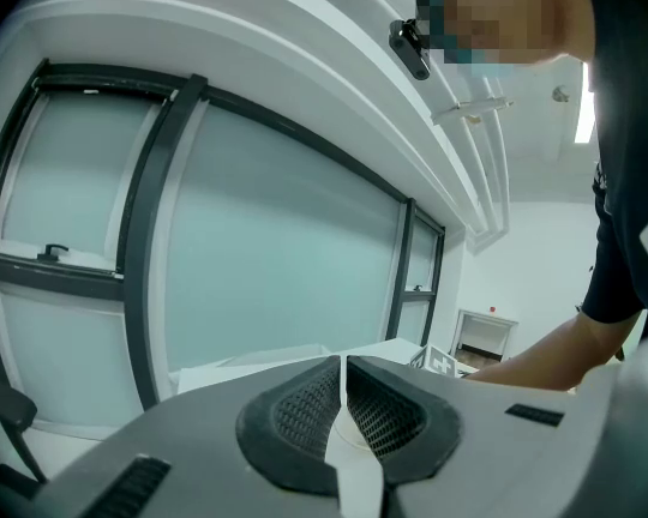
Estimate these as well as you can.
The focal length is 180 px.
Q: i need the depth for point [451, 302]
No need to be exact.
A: 197 centimeters.
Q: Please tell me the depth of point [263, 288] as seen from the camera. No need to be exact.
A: 92 centimeters.
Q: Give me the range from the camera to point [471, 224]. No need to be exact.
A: 231 centimeters.
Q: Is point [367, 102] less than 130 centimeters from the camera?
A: Yes.
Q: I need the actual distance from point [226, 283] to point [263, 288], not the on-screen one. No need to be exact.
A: 19 centimeters.
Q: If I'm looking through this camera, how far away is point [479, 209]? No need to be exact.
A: 193 centimeters.
